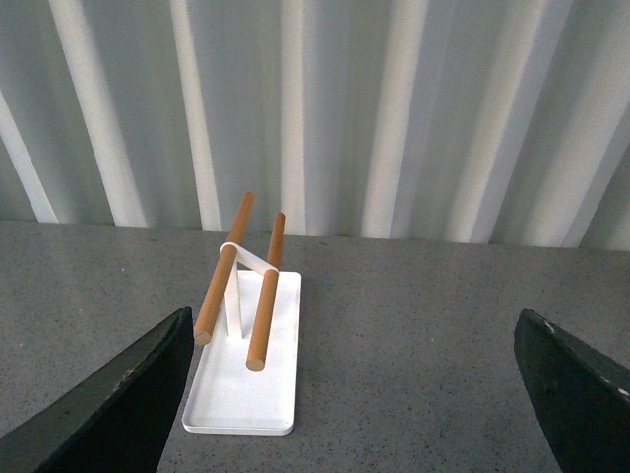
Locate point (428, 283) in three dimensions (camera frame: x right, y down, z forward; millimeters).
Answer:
(173, 62, 593)

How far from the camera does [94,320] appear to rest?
493 millimetres

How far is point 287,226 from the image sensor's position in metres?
0.703

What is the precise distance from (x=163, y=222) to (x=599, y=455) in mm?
728

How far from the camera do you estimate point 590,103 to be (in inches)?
22.32

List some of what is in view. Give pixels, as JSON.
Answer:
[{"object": "white rack", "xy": [246, 374]}]

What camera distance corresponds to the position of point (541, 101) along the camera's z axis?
58.4cm

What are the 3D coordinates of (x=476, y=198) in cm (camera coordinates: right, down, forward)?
(26.9, -7.3, 64.8)

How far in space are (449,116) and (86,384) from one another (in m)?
0.625

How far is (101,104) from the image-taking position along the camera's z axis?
0.565 m

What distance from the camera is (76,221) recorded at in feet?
2.339

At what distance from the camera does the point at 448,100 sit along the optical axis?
586 mm

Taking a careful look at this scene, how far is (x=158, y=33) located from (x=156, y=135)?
0.502 feet

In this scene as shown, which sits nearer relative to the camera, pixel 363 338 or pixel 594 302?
pixel 363 338

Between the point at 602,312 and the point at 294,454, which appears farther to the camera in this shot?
the point at 602,312

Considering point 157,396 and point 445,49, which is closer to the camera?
point 157,396

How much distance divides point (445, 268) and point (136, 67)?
1.839 feet

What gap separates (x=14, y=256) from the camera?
23.97 inches
